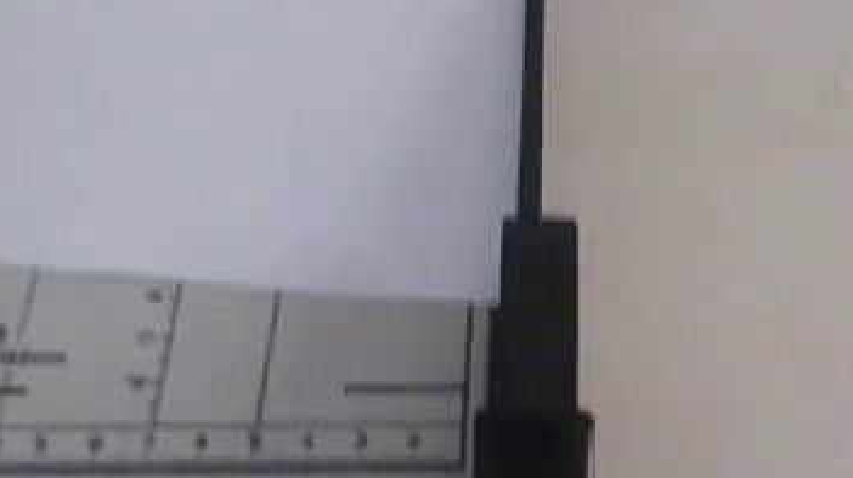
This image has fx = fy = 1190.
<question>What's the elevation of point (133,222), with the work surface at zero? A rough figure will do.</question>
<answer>37 mm.</answer>
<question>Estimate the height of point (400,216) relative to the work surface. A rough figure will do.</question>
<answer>37 mm.</answer>
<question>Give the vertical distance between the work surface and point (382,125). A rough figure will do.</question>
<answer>36 mm.</answer>
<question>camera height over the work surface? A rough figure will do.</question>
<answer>241 mm.</answer>
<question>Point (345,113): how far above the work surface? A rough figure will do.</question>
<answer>37 mm.</answer>
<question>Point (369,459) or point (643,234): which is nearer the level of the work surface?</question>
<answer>Point (643,234).</answer>
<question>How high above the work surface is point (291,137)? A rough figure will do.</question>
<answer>37 mm.</answer>
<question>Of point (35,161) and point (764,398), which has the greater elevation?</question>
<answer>Point (35,161).</answer>
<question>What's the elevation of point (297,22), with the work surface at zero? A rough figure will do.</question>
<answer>37 mm.</answer>
